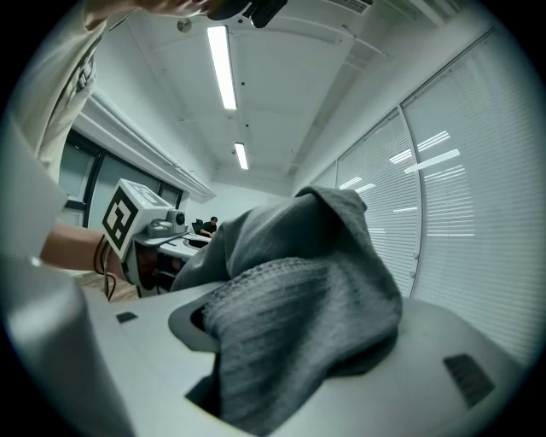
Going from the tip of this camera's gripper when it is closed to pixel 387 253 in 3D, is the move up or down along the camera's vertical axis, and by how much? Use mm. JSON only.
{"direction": "down", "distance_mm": 198}

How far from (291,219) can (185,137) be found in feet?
12.352

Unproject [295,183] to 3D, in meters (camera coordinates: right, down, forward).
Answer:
(0.640, -1.104, 4.173)

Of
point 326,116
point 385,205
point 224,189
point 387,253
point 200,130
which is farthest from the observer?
point 224,189

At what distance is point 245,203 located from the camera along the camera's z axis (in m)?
4.522

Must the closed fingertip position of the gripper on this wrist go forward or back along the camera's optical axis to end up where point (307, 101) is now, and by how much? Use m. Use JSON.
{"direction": "forward", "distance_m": 1.655}

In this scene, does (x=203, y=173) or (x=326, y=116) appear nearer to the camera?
(x=326, y=116)

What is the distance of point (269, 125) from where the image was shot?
8.214ft

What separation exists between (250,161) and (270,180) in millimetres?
1011

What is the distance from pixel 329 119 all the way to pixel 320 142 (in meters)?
0.541

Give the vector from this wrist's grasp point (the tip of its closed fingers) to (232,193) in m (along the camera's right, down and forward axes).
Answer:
(-1.584, -0.919, 4.391)

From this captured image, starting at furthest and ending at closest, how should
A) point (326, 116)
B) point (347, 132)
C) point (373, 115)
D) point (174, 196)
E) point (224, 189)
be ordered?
point (224, 189), point (174, 196), point (326, 116), point (347, 132), point (373, 115)

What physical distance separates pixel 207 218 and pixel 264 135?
3.317 m

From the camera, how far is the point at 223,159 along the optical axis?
419.0 cm

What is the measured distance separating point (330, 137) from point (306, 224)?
8.503 ft

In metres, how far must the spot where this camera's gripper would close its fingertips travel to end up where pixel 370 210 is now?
1.203

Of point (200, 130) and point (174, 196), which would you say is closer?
point (200, 130)

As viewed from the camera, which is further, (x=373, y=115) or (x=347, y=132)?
(x=347, y=132)

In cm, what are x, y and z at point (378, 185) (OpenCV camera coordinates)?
(86.8, -26.9, 91.4)

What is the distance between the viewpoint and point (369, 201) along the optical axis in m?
1.001

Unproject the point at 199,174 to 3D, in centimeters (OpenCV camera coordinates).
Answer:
(-238.5, -132.0, 353.5)

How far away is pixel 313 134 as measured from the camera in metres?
2.648

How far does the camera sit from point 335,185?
5.481 ft

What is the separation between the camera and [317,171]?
2.415 metres

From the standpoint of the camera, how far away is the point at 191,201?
11.781ft

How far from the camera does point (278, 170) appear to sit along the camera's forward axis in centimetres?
464.1

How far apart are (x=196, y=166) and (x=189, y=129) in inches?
42.24
